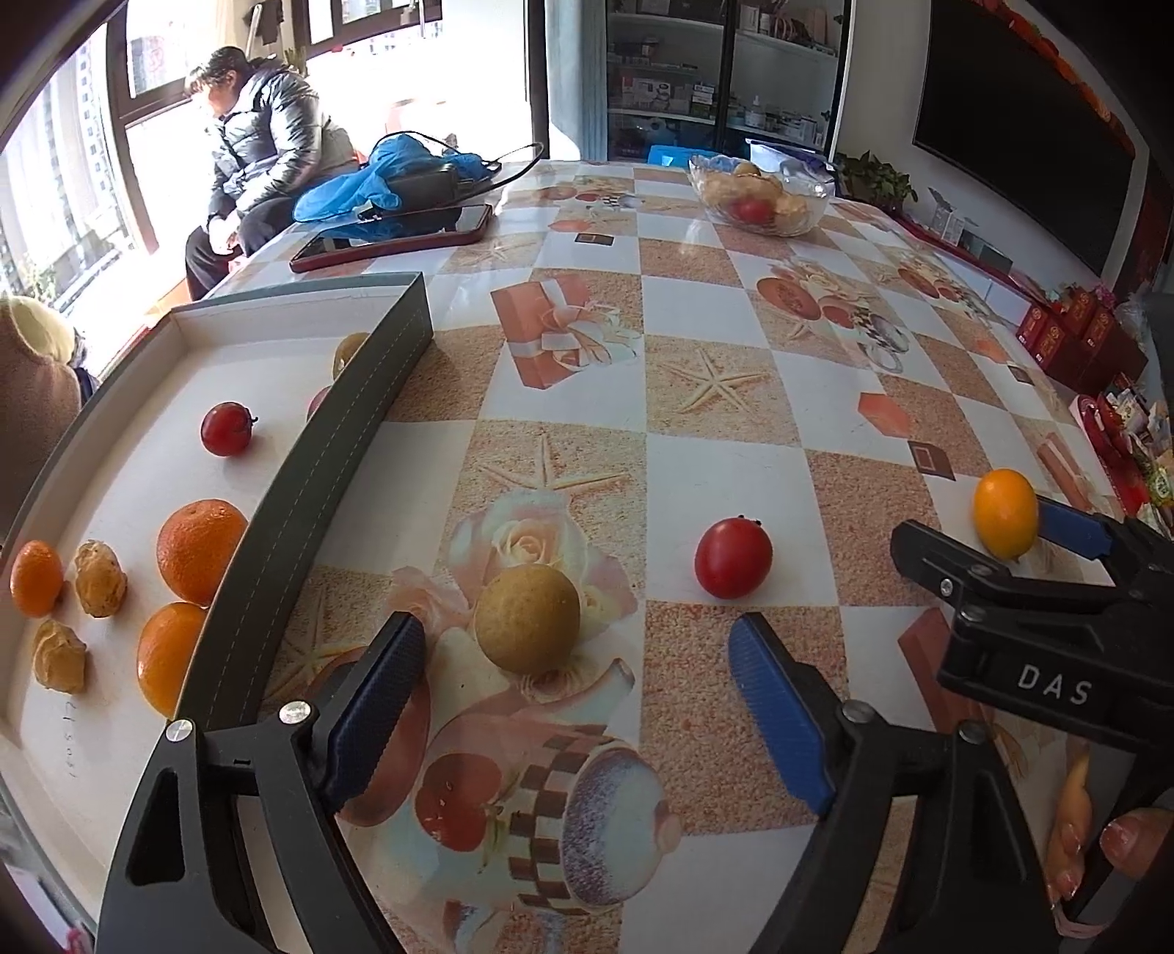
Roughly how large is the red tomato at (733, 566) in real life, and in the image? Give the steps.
True size ≈ 2.3 cm
Edges: (733, 516), (733, 599)
Size in pixels = 599 − 516 = 83 px
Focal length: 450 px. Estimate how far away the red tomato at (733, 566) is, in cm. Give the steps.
Distance = focal length × true size ÷ size in pixels = 450 × 2.3 ÷ 83 = 12.5 cm
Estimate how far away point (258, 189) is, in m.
0.77
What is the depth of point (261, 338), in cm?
20.5
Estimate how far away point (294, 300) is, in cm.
18.8
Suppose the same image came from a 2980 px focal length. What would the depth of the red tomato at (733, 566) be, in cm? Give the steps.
Distance = focal length × true size ÷ size in pixels = 2980 × 2.3 ÷ 83 = 82.6 cm
